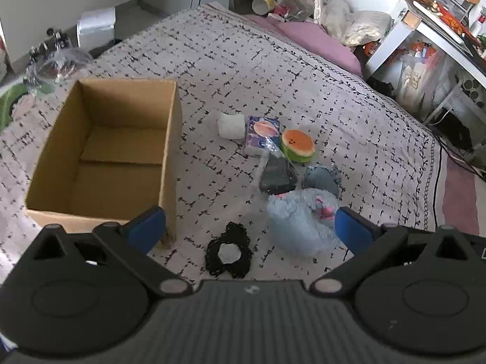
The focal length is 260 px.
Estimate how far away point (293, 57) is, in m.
0.576
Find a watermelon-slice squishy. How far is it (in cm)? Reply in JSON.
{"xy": [297, 144], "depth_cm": 39.4}
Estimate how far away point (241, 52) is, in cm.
54.5
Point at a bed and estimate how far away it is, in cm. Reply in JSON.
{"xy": [290, 79], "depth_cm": 52.8}
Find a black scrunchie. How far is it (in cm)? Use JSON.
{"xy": [229, 250], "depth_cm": 28.5}
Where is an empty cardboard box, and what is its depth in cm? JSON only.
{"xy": [105, 151], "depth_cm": 34.1}
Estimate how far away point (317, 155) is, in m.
0.423
